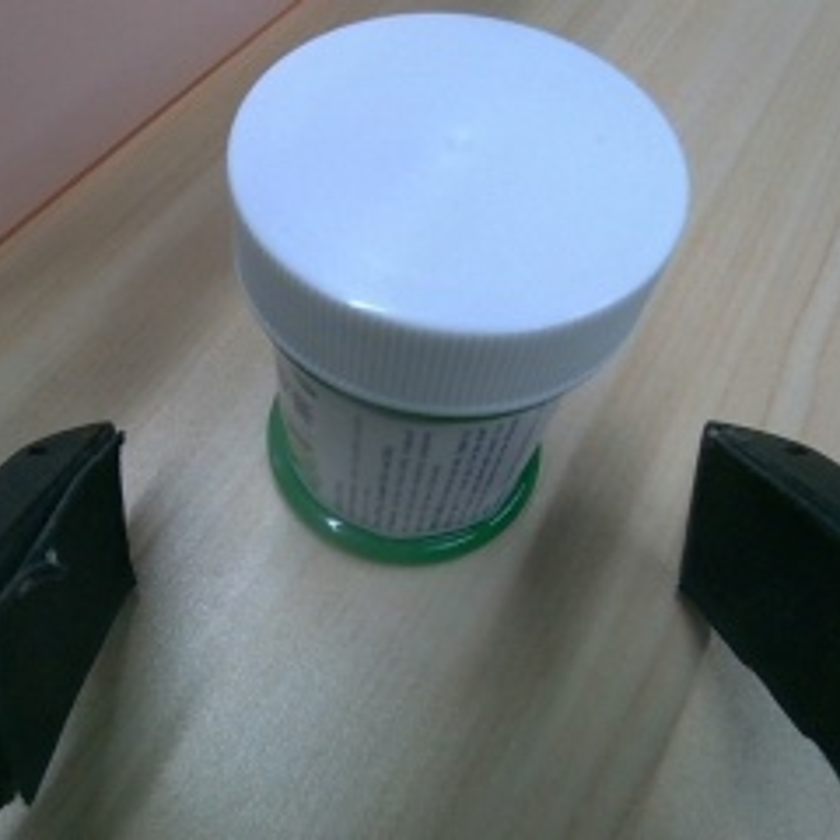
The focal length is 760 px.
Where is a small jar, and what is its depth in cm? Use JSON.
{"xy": [428, 316], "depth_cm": 5.7}
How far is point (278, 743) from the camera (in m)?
0.093
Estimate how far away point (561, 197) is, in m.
0.063
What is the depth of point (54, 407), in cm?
11.5
